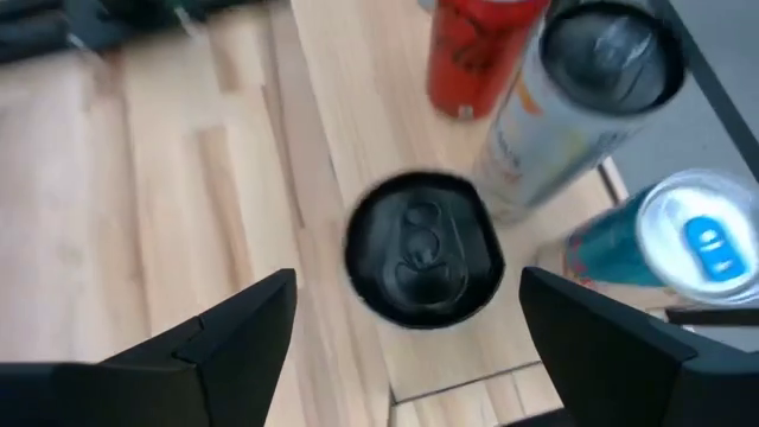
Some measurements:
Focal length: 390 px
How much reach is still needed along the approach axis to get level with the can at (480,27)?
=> Approx. 137mm.
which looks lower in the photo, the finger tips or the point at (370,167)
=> The finger tips.
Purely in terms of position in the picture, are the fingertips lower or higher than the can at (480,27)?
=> Lower.
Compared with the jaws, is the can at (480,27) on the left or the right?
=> Right.
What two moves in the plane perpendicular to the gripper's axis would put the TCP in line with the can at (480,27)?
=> 47mm to the right / 79mm up.
